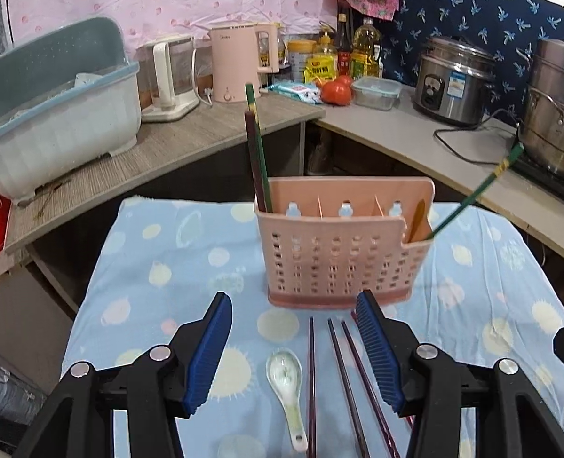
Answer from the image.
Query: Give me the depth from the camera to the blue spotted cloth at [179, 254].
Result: 40.0 cm.
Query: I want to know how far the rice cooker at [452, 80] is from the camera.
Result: 63.6 cm.
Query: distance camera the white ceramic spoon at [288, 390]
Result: 26.5 cm.
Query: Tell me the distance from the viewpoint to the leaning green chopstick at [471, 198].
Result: 23.6 cm.
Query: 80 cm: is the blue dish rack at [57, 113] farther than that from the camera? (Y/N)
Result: N.
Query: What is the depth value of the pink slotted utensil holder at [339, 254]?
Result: 28.0 cm.
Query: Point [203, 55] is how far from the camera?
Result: 78.1 cm.
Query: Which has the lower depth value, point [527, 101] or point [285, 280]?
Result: Point [285, 280].
